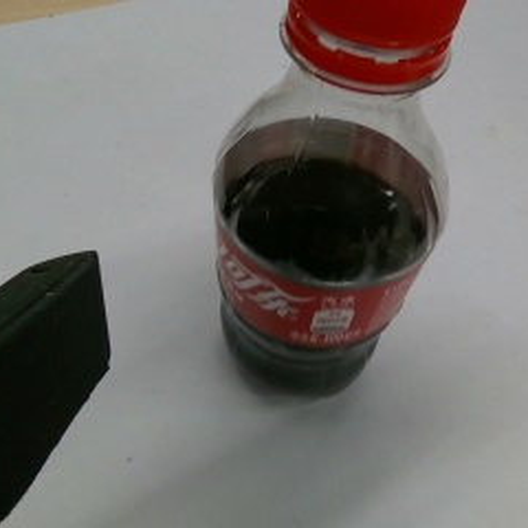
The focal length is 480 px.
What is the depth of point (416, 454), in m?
0.190
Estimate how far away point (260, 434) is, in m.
0.188
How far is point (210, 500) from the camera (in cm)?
17.4
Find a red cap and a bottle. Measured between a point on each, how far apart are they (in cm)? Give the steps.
Red cap: pixel (375, 42), depth ≈ 9.7 cm
Bottle: pixel (331, 177), depth ≈ 12.0 cm
Offset in the image plane ≈ 2.4 cm
Depth offset = 12.0 − 9.7 = 2.3 cm
Total distance = √(offset in the image plane² + depth offset²) = √(2.4² + 2.3²) = 3.3 cm
